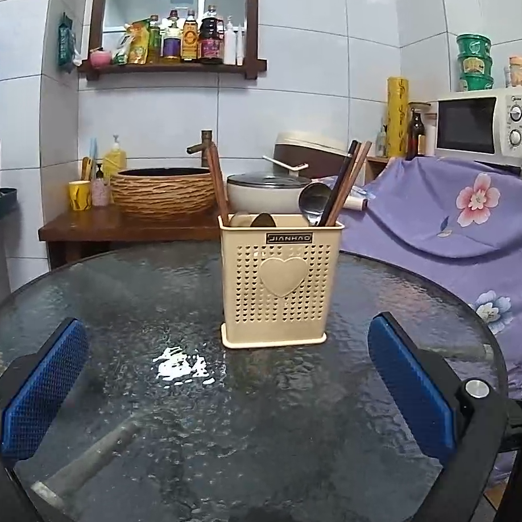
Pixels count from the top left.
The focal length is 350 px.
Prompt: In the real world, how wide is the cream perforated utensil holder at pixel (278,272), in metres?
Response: 0.132 metres

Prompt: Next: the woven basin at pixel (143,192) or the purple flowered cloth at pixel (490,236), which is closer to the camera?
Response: the purple flowered cloth

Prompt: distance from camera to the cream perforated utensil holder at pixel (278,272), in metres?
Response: 0.392 metres

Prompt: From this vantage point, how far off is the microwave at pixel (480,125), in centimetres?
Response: 90.4 centimetres

